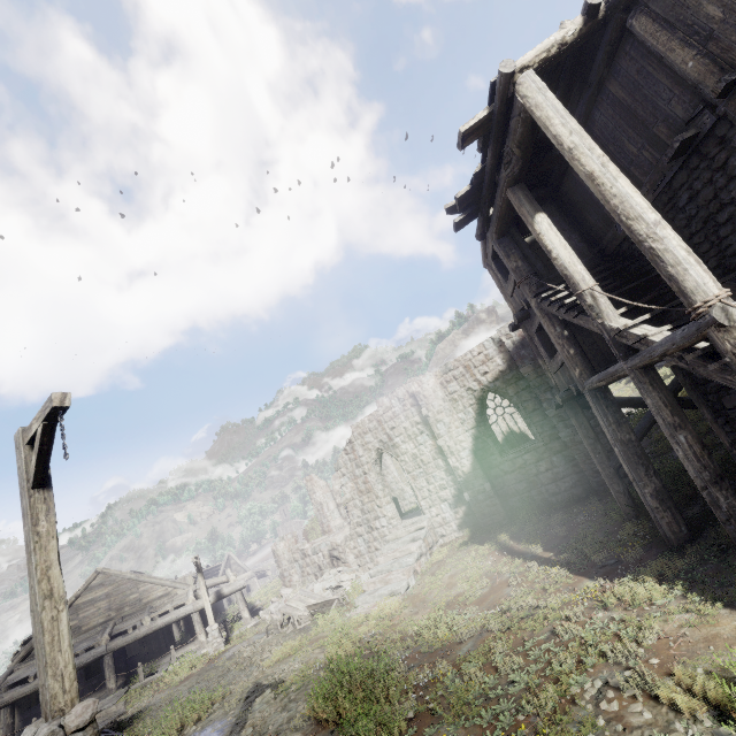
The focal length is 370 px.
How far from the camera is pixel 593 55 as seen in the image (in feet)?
24.5

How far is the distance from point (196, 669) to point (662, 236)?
22.8 m

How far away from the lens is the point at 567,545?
11547 mm

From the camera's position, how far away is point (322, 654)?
11453 millimetres

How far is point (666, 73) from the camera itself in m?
6.34

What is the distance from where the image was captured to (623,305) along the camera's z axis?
9594 mm

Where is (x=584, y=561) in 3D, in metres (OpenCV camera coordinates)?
(5.84, 5.22, 9.91)

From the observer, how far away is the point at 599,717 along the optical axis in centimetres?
457

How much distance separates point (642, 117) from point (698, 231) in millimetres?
2455

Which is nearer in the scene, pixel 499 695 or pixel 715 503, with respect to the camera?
pixel 499 695

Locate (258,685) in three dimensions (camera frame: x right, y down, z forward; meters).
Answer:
(-3.37, 9.75, 11.28)

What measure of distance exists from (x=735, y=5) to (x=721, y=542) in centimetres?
886

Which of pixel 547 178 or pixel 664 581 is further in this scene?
pixel 547 178

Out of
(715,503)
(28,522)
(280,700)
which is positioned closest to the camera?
(28,522)

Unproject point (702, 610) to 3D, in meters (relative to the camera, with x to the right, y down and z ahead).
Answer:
(5.05, 3.66, 5.56)

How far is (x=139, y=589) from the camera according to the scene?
22.5 meters

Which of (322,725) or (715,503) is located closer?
(715,503)

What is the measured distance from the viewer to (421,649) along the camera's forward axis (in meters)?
8.44

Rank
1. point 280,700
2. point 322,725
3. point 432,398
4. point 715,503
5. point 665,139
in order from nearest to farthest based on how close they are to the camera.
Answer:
point 715,503, point 665,139, point 322,725, point 280,700, point 432,398

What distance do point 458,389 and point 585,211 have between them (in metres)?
9.48

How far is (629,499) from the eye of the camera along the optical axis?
34.5 ft

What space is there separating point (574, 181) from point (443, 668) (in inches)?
468

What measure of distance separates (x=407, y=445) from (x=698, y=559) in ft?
42.1
